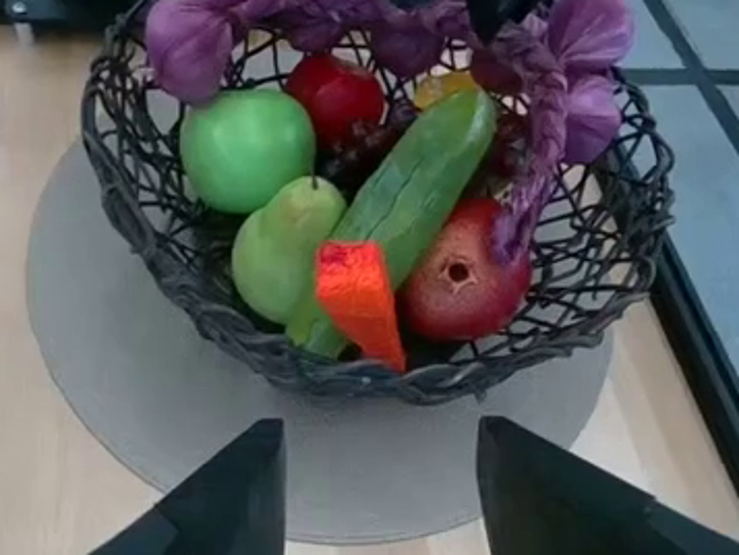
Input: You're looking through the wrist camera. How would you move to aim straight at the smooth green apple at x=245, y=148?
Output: left 4.8 cm, then up 2.8 cm
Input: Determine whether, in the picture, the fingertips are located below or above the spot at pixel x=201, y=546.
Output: above
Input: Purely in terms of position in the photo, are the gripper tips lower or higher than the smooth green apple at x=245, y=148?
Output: lower
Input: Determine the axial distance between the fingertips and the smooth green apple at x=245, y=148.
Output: 28.0 cm
